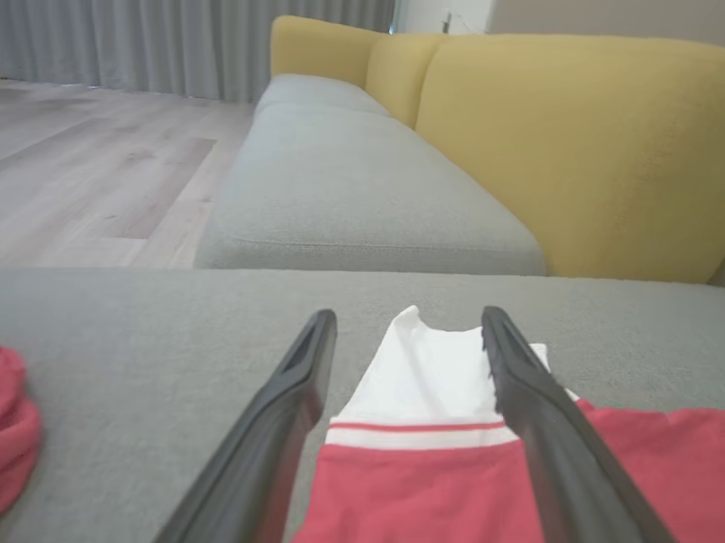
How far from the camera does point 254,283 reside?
35.7cm

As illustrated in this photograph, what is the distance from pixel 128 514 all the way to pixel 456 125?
1.154 m

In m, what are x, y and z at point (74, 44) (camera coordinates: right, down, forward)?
(-2.155, -1.703, 2.968)

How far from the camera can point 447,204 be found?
63.7 cm

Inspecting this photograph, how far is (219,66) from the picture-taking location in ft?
10.439

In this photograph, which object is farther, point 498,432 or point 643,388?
point 643,388

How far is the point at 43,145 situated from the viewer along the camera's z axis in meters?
1.769

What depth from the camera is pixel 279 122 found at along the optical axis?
1.037 meters

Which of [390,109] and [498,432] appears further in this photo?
[390,109]

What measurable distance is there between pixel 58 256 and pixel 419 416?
3.788ft

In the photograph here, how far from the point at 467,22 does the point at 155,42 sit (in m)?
2.516

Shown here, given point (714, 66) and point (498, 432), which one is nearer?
point (498, 432)

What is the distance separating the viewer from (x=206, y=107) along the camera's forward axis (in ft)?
9.628

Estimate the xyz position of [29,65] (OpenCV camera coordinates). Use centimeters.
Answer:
(-250.2, -155.8, 298.4)

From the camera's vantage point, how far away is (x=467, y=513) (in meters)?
0.170

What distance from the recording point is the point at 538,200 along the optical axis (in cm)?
69.8

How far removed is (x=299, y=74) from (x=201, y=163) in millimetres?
1131

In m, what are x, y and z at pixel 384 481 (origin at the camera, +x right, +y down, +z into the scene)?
(0.011, 0.107, 0.182)

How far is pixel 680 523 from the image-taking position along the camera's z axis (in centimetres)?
16.6

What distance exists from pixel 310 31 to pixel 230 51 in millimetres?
1070

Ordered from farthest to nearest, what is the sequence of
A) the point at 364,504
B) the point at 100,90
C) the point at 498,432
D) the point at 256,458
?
the point at 100,90, the point at 498,432, the point at 364,504, the point at 256,458

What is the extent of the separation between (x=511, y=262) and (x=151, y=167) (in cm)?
161.7

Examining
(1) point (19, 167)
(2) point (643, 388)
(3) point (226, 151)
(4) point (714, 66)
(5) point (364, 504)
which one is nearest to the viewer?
(5) point (364, 504)
